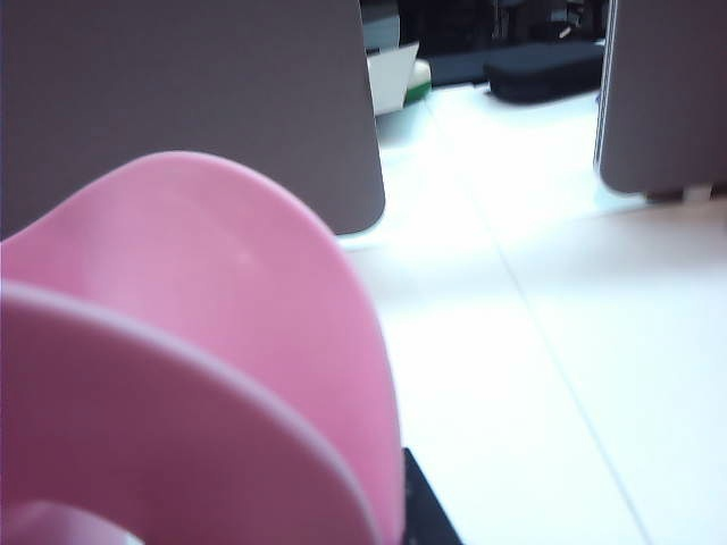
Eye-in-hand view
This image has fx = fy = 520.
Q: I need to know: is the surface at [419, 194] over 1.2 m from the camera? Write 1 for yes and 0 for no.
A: 0
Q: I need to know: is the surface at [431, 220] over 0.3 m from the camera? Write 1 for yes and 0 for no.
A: 1
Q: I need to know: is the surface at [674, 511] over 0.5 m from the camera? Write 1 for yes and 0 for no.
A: 0
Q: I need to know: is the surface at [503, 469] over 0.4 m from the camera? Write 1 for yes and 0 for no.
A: 0
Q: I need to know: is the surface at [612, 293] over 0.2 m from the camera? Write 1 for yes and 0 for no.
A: 1
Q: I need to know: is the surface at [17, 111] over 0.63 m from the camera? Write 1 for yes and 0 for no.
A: 0
